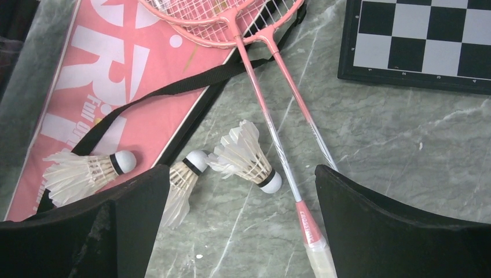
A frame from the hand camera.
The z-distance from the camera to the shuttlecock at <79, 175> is 26.1 cm.
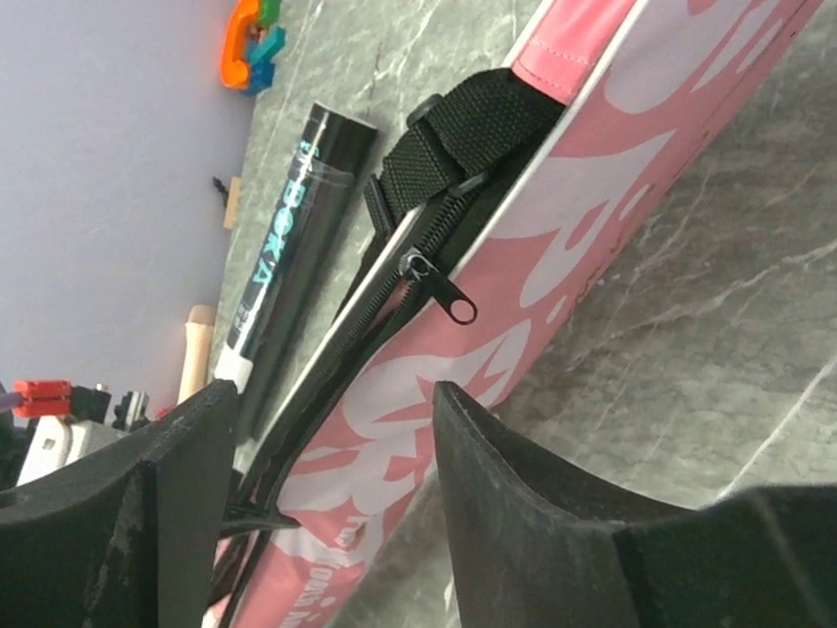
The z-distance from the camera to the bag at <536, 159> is 14.9 cm.
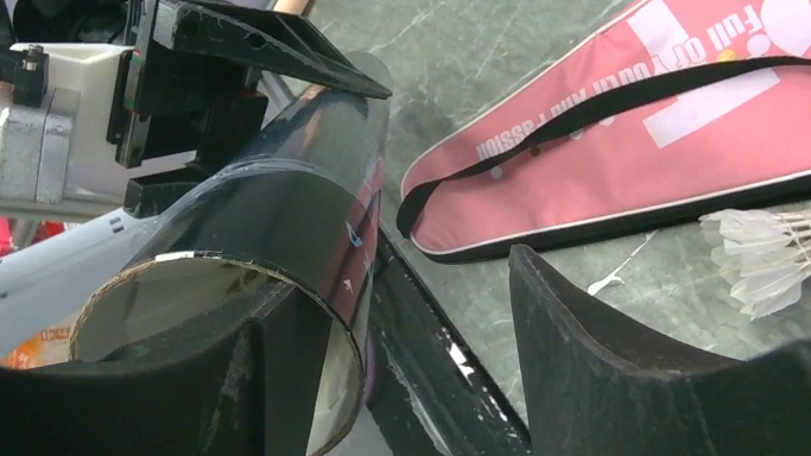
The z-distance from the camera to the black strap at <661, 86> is 35.8 cm.
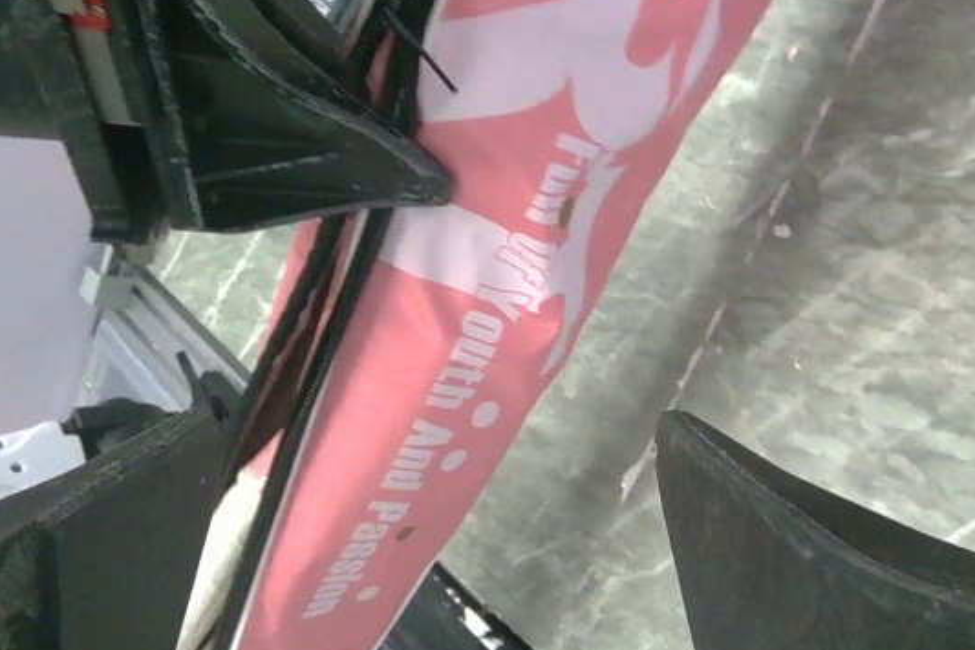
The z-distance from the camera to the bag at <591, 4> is 22.1 cm.
